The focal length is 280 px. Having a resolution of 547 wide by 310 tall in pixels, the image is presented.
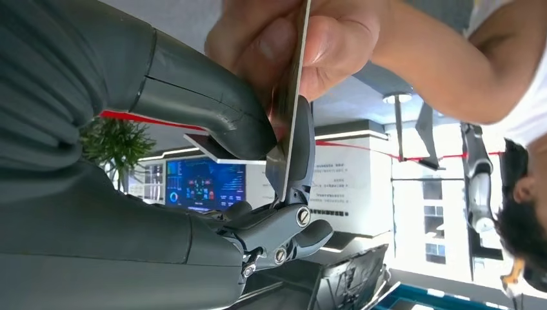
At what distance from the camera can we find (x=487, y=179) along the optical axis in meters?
1.496

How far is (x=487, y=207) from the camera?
4.873 feet

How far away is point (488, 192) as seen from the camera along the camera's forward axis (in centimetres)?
149.2

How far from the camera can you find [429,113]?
10.891ft

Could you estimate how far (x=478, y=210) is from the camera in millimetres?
1501
